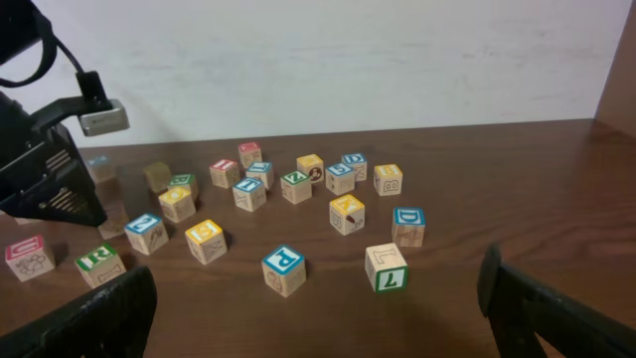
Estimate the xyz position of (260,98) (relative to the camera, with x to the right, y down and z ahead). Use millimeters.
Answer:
(-99, -144, 590)

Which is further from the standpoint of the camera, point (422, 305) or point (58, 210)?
point (58, 210)

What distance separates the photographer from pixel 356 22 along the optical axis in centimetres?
53.6

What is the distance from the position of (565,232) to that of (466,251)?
4.90 inches

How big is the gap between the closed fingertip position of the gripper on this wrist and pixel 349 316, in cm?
20.7

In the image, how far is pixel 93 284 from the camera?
12.17 inches

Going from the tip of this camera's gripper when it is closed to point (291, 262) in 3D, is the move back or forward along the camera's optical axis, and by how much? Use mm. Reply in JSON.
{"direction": "forward", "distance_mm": 200}

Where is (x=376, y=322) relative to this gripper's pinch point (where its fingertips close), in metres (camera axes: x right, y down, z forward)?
(0.052, 0.089, 0.179)

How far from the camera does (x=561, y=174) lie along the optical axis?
0.463 meters

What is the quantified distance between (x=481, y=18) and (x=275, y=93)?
0.375 metres

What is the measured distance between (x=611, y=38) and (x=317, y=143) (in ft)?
1.814

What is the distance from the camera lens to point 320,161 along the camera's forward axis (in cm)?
46.1

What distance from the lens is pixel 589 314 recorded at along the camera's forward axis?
0.212ft

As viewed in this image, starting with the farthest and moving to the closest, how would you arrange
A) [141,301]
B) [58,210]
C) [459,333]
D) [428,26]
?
[428,26], [58,210], [459,333], [141,301]

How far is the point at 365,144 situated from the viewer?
1.893ft

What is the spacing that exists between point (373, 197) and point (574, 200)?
10.06 inches

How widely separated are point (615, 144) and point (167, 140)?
2.605 ft

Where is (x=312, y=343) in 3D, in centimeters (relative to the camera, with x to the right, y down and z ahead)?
(-0.2, 13.5, 26.1)

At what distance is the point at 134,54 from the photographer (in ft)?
1.782

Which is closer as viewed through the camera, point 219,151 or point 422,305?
point 422,305

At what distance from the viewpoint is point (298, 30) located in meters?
0.537

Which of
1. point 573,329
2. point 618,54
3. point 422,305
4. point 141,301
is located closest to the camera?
point 573,329

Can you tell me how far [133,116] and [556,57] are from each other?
2.561ft

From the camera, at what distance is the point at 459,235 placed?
362mm

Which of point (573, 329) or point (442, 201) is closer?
point (573, 329)

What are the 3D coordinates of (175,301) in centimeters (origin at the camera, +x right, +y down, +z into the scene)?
(-13.1, 11.7, 30.1)

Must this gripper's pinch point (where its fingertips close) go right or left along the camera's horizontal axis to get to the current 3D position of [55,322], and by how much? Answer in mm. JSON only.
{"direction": "left", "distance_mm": 52}
